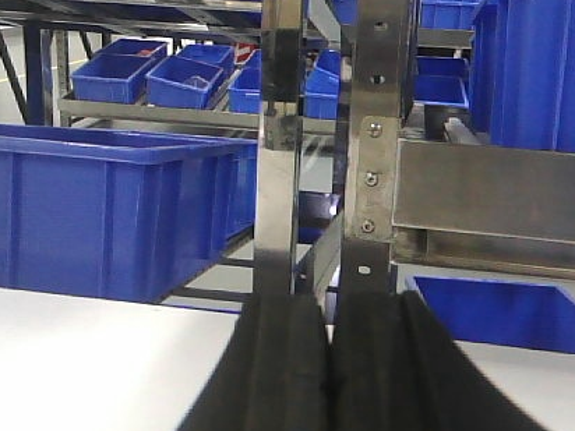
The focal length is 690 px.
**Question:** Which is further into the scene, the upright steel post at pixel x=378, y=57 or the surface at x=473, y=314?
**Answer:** The surface at x=473, y=314, by depth.

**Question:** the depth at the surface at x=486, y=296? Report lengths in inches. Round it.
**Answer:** Estimated at 47 inches.

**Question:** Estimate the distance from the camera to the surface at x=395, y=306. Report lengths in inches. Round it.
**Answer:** It's 4 inches away.

